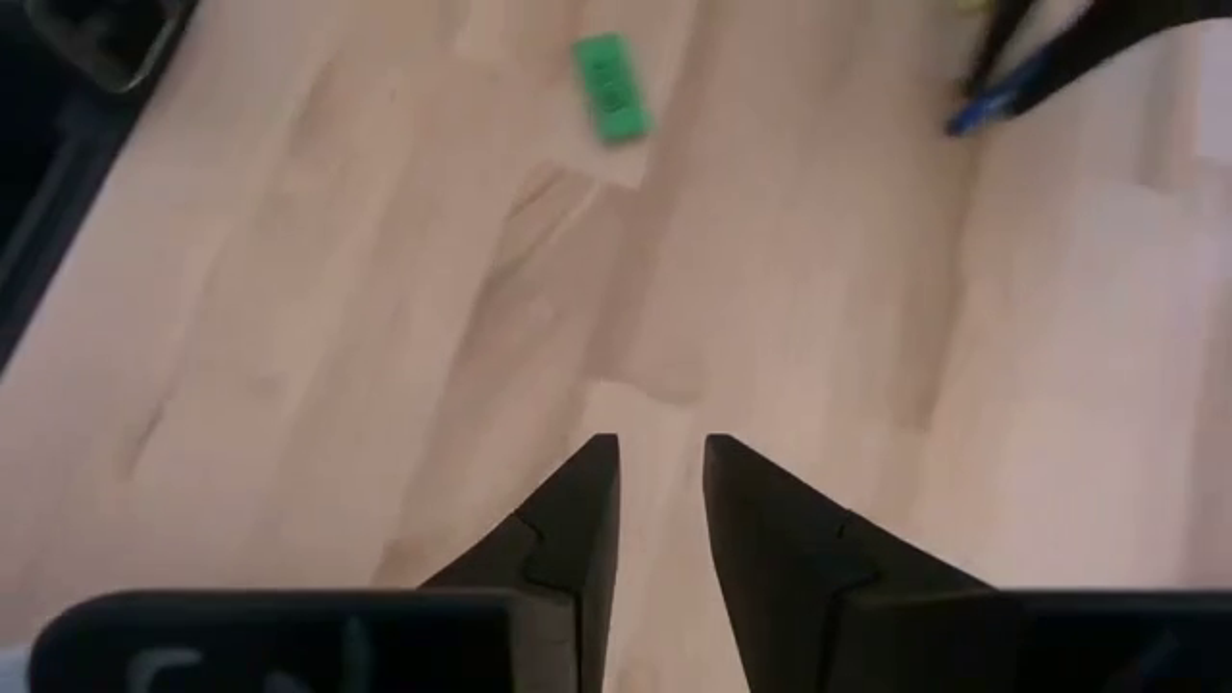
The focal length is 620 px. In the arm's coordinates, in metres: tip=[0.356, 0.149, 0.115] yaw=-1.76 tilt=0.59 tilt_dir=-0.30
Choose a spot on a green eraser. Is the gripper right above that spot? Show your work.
Green eraser: at (601, 51)
Where the gripper would land: (617, 477)
Gap right in the picture ≈ -0.007 m
Gap up in the picture ≈ 0.176 m
Picture right, in the arm's axes = (cos(yaw), sin(yaw)) = (cos(-1.76), sin(-1.76)) = (-0.188, -0.982)
Picture up, in the arm's axes = (-sin(yaw), cos(yaw)) = (0.982, -0.188)
Move = gap right * picture right + gap up * picture up = -0.007 * (-0.188, -0.982) + 0.176 * (0.982, -0.188) = (0.174, -0.026) m
Target = tip + move = (0.356, 0.149) + (0.174, -0.026) = (0.530, 0.123) m
Length of the move = sqrt(0.174^2 + (-0.026)^2) = 0.176 m
Lined up (within 0.02 m)? 0.176 >= 0.02, so no
